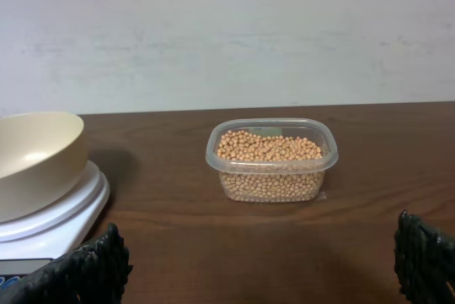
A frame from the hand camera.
Tell me if the scale at x=37, y=236 is further right than the fingers. Answer yes or no.
Answer: No
How far is the scale at x=37, y=236 beyond where the jaws currently end, along the gripper axis (inches)?
Answer: ~5.8 inches
Is the bowl at x=34, y=140 sitting left or right of the fingertips?
Answer: Left
Question for the scene: gripper goes 6 inches ahead in its facing direction — is the bowl at x=34, y=140 still beyond it? Answer yes or no.
Answer: Yes
